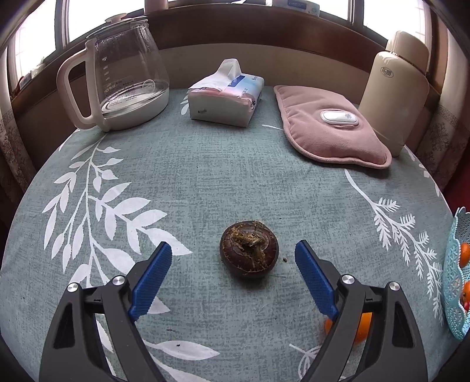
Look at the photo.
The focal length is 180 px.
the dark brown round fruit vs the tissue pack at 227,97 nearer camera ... the dark brown round fruit
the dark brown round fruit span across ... 4 cm
